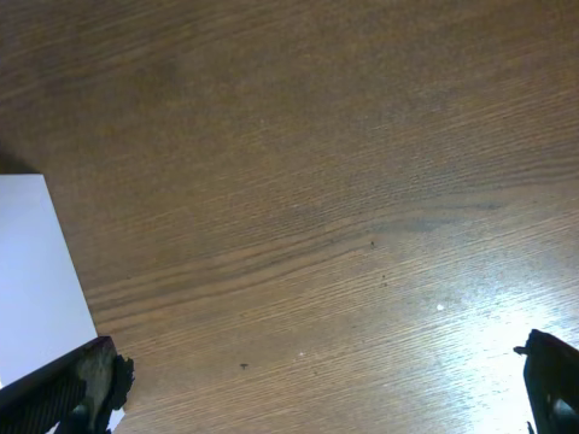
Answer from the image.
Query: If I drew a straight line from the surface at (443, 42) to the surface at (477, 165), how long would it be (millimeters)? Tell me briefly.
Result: My estimate is 90 millimeters.
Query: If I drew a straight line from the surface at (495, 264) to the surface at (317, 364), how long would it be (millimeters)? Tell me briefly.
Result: My estimate is 152 millimeters.
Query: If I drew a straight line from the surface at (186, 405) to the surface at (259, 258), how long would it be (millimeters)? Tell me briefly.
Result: My estimate is 129 millimeters.
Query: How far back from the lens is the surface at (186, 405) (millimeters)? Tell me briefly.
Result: It's 302 millimeters away.
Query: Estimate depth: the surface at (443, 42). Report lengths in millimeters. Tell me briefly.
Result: I'd estimate 267 millimeters.
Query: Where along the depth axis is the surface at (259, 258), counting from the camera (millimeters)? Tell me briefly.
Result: Estimated at 287 millimeters.
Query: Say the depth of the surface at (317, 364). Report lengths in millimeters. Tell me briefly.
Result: Close to 295 millimeters.
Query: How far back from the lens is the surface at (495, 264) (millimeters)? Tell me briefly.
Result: 283 millimeters or so.
